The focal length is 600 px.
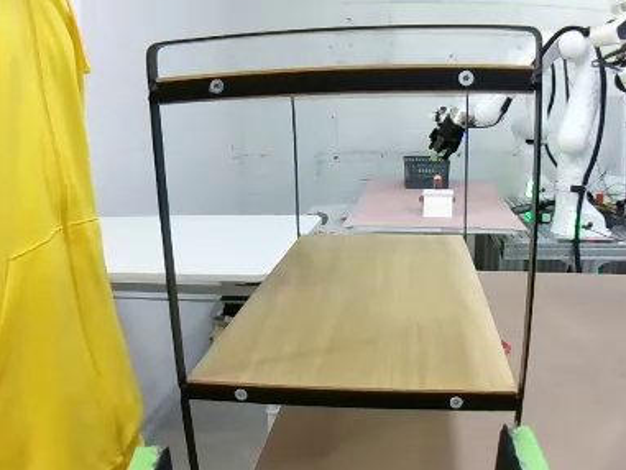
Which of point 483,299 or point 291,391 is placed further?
point 483,299

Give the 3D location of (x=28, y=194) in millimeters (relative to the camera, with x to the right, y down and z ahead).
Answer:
(-252, -38, 487)

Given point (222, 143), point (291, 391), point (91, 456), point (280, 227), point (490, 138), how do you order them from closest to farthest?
point (291, 391)
point (91, 456)
point (280, 227)
point (490, 138)
point (222, 143)

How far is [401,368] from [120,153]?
200.1 centimetres

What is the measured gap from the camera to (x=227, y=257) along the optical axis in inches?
50.10

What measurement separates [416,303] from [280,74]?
0.795 feet

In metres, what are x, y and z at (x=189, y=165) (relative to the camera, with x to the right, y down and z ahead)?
(-0.603, -0.347, 2.873)

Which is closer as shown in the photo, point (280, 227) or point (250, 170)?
point (280, 227)

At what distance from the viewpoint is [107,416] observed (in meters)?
0.59

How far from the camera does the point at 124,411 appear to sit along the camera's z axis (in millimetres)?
641

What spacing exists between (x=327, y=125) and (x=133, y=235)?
2.23 m

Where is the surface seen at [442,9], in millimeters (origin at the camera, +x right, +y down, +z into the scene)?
(779, -1354, 3339)

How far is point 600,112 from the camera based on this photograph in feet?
5.95

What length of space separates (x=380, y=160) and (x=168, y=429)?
6.845ft

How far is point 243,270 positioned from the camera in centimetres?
117.3

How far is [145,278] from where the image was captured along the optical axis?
47.74 inches

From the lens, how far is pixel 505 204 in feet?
7.29

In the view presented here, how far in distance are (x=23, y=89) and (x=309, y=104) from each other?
3.18m

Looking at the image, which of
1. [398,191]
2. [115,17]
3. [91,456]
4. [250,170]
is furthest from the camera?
[250,170]

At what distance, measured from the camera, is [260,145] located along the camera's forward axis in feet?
12.02

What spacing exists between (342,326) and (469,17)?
131.34 inches

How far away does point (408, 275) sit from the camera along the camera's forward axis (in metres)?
0.55

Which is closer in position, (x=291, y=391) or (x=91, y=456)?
(x=291, y=391)
